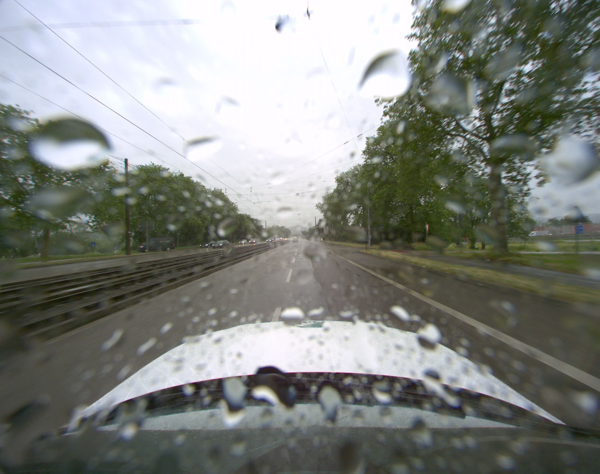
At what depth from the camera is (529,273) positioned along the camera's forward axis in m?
7.83

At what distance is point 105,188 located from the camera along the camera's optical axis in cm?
2505

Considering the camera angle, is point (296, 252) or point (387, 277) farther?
point (296, 252)

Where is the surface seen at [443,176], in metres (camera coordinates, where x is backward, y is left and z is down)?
(-13.90, -8.61, -3.65)

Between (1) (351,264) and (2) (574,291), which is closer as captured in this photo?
(2) (574,291)

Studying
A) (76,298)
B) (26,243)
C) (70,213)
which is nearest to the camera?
(76,298)

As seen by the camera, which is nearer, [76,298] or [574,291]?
[574,291]

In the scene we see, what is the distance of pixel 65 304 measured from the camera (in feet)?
19.6

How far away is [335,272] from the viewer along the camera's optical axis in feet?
31.6

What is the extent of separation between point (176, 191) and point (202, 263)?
35132 millimetres

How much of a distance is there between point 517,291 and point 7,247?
112 m

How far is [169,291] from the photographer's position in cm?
636

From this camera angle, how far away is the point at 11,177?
18.7m

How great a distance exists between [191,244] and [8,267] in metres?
44.5

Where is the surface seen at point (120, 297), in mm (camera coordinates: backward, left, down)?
(-6122, 5014, 1673)

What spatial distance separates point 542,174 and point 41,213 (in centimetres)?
4162

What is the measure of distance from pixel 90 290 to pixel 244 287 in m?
5.38

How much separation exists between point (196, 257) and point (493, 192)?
858 inches

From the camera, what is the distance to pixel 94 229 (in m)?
28.2

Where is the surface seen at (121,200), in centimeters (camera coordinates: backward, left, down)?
(-2880, 2343, -441)

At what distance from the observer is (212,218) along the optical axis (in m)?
59.3

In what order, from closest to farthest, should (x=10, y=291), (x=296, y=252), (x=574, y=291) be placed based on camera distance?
(x=574, y=291)
(x=10, y=291)
(x=296, y=252)

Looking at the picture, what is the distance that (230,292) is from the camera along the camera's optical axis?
6.28m
